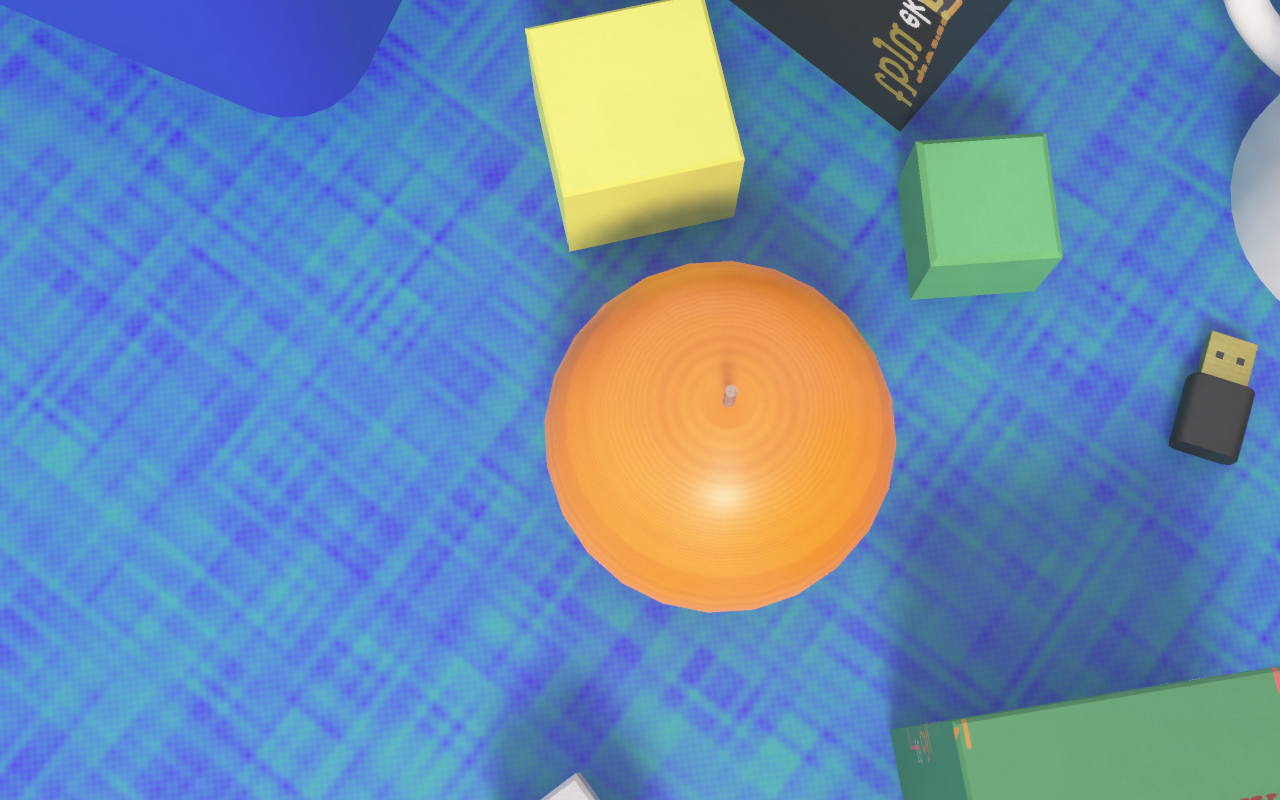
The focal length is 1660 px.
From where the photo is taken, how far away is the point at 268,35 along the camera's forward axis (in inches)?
15.12

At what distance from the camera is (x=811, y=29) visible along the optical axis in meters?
0.417

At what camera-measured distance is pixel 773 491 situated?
341mm

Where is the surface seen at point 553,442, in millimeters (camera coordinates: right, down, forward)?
(-19, 9, 363)

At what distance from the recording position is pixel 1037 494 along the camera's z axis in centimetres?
41.1

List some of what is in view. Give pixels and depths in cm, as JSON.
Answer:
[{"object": "USB stick", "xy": [1216, 401], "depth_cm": 40.7}]

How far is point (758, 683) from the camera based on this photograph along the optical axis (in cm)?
40.0

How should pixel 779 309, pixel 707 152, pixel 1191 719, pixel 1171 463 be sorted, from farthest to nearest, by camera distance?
pixel 1171 463, pixel 707 152, pixel 779 309, pixel 1191 719

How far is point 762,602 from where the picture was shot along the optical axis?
36.3cm

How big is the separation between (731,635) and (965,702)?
0.192 ft

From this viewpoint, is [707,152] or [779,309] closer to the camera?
[779,309]

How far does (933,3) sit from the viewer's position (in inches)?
14.41

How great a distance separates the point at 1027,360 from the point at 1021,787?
0.134 meters

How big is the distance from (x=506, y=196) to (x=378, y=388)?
0.060 meters

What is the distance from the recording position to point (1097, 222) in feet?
1.398

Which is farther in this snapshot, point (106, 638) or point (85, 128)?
point (85, 128)

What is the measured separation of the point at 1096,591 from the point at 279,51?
0.775 ft

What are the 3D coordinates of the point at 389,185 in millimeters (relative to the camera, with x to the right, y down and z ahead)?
(-64, -55, 427)
